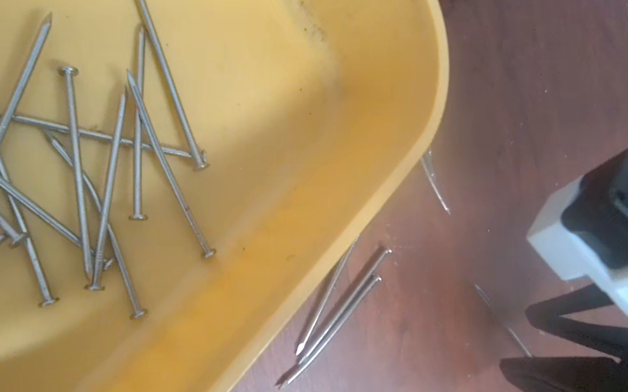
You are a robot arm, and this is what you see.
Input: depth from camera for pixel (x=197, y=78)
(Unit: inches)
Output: 8
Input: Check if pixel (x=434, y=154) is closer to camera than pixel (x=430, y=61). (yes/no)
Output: No.
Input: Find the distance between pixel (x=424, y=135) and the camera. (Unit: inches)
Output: 7
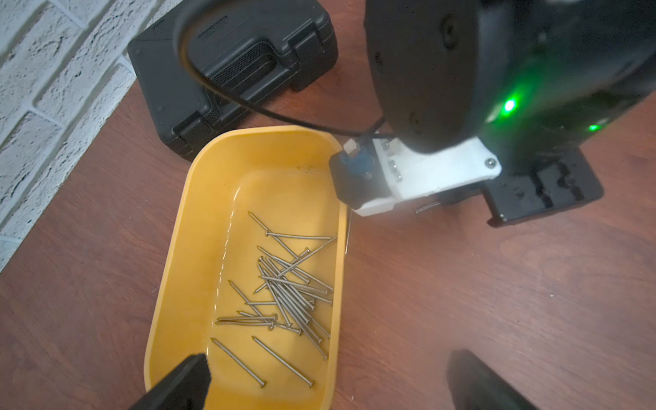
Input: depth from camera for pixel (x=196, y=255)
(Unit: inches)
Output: 10
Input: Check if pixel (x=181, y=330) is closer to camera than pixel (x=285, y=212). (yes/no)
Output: Yes.
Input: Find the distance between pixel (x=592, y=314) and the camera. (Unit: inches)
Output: 8
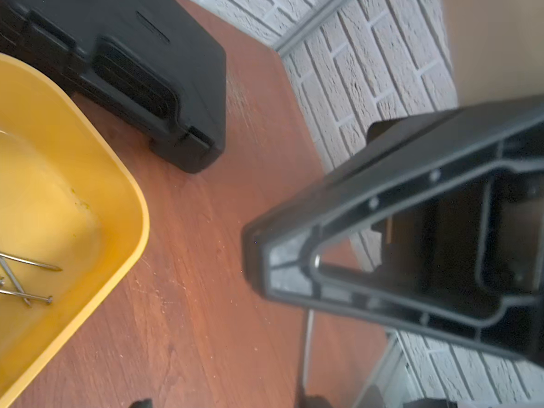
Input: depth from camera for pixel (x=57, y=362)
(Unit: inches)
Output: 8
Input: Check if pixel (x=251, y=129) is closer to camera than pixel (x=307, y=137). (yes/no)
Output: Yes.
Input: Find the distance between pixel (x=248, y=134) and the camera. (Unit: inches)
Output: 22
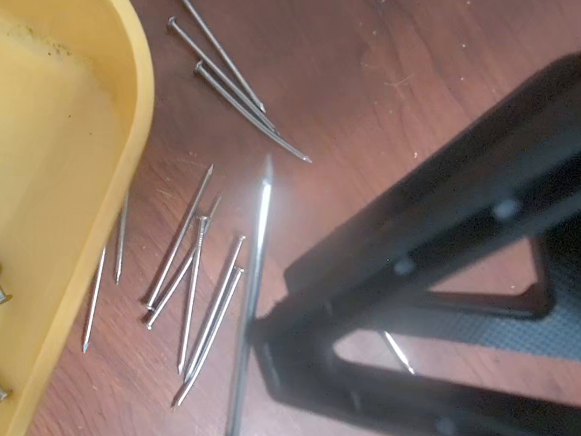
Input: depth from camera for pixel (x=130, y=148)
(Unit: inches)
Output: 5
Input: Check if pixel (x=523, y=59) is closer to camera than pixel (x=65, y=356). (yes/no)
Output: No.
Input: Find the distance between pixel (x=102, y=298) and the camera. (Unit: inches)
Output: 8
